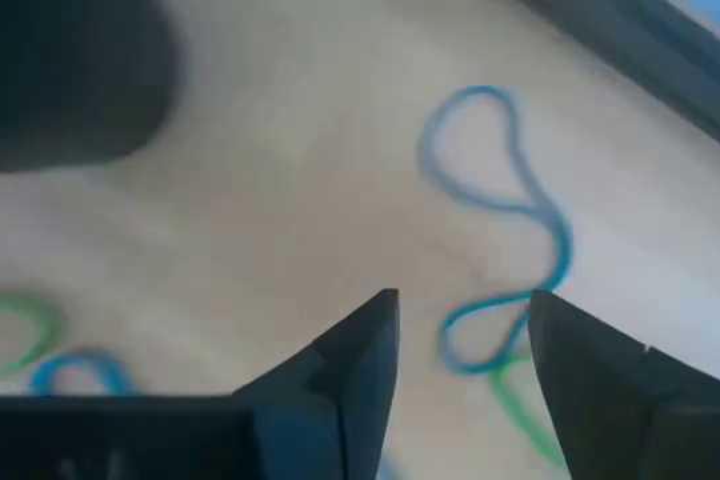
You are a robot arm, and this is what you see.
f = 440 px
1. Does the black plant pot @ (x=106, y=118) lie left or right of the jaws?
left
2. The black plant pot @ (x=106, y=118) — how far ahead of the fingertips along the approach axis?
49 mm
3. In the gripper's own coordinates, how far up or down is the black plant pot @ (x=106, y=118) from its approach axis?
43 mm up
